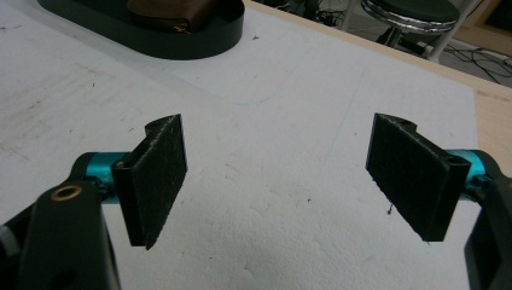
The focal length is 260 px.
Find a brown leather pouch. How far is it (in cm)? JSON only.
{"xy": [180, 15], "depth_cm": 28.3}
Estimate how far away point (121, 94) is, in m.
0.236
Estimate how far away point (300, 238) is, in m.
0.166
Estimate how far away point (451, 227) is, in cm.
18.2
